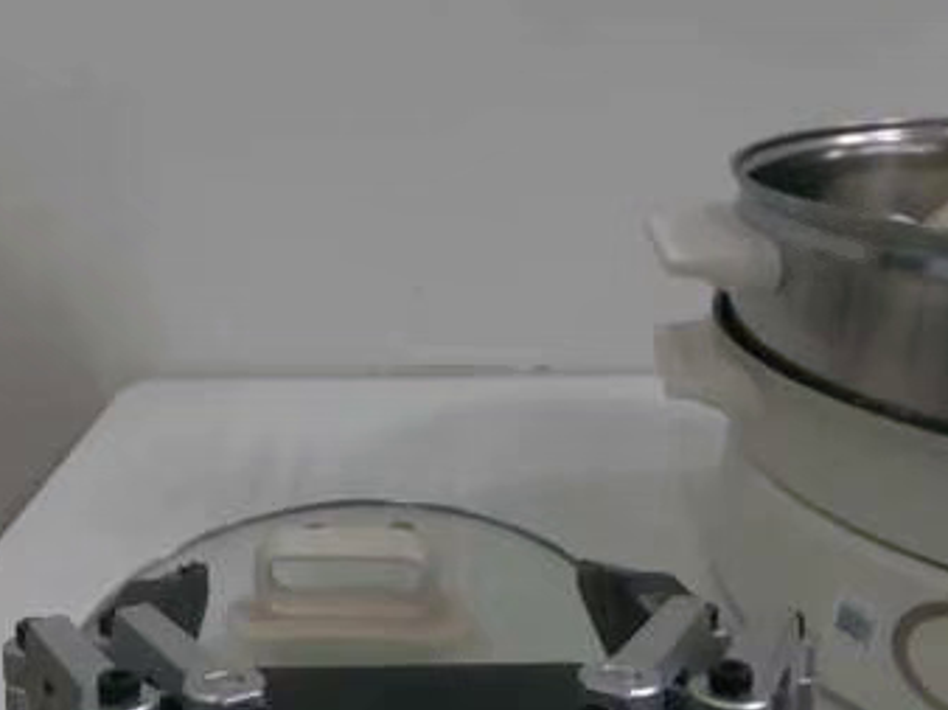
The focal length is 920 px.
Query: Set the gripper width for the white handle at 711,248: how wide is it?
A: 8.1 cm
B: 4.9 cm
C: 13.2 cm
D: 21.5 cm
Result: B
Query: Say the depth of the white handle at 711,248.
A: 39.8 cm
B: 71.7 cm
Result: A
